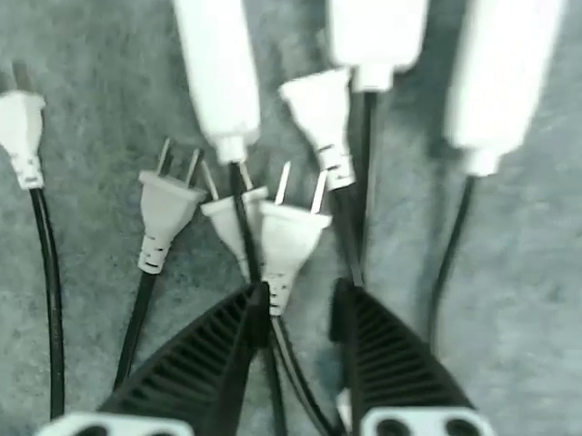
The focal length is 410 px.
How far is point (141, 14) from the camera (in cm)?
16.3
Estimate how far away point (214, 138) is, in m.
0.148
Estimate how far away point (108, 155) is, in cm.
17.2
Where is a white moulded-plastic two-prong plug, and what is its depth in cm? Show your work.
Position in the image: (292, 229)
Edge pixels: (261, 239), (319, 238)
Apparent size = sqrt((319 - 261)^2 + (239 - 238)^2) = 58 px
Actual size: about 2.1 cm
Depth = focal length * actual size / apparent size = 410 * 2.1 / 58 = 14.8 cm
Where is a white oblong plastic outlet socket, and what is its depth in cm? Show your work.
Position in the image: (507, 36)
Edge pixels: (453, 71), (540, 92)
Apparent size = sqrt((540 - 453)^2 + (92 - 71)^2) = 89 px
Actual size: about 2.6 cm
Depth = focal length * actual size / apparent size = 410 * 2.6 / 89 = 12.0 cm
